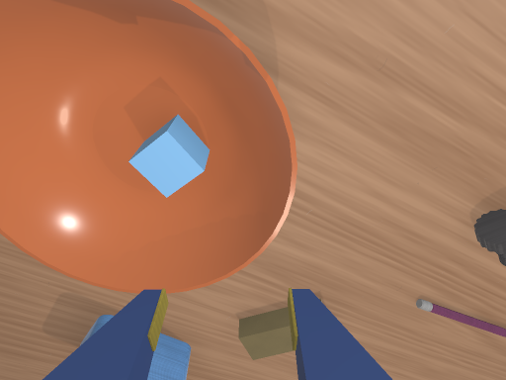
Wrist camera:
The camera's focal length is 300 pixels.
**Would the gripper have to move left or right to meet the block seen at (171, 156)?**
left

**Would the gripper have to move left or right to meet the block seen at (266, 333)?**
right

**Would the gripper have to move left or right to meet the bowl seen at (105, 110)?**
left

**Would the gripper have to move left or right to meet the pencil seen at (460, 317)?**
right

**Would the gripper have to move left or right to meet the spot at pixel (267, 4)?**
right

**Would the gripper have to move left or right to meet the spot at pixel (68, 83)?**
left

